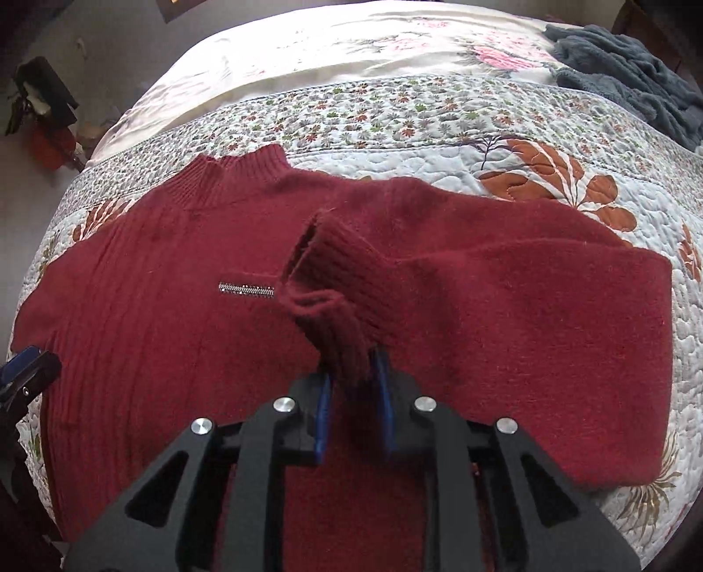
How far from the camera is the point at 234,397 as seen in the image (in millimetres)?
139

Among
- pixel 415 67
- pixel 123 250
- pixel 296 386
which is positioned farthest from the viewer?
pixel 415 67

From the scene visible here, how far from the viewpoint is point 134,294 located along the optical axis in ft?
0.59

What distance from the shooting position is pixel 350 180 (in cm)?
19.7

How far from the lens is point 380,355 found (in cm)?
11.0

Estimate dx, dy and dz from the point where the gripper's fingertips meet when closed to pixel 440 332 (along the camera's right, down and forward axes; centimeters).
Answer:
(4.3, -1.5, 0.3)

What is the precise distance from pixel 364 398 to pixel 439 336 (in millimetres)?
49

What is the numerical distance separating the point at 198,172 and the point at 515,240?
29.7 cm

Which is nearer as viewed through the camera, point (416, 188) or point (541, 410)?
point (541, 410)

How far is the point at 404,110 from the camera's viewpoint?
24.2cm

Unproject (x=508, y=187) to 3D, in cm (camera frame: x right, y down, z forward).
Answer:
(11.5, -7.6, 16.6)

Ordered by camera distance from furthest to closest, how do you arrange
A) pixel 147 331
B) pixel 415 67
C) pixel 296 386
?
pixel 415 67 → pixel 147 331 → pixel 296 386

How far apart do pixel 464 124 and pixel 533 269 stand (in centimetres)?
16.8

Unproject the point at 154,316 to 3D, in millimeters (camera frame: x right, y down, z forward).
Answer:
(-154, 20, 168)

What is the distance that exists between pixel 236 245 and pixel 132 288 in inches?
4.63

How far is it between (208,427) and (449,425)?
71 mm

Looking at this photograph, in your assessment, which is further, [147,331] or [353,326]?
[147,331]

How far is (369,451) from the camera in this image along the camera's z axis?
0.12 metres

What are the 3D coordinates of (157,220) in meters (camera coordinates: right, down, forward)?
(-0.201, -0.071, 0.218)

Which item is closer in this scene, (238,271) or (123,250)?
(238,271)

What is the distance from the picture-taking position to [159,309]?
0.17 m

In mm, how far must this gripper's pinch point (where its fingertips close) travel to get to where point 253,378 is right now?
62

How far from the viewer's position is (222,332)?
15.6 centimetres

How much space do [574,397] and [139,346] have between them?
0.28 metres

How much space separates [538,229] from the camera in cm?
13.1

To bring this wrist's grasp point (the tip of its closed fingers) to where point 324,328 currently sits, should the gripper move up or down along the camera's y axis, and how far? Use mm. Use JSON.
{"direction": "up", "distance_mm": 23}

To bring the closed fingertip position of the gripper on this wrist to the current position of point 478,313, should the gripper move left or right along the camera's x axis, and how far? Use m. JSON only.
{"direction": "right", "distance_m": 0.063}
